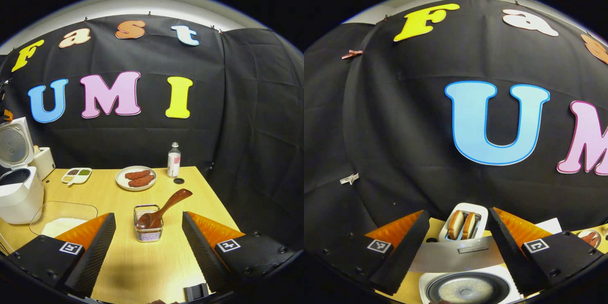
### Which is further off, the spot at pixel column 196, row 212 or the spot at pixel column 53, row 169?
the spot at pixel column 53, row 169

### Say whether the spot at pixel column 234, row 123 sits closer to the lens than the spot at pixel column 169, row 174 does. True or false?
false

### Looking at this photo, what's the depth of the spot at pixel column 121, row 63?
24.2 inches

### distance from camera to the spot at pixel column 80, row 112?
26.9 inches

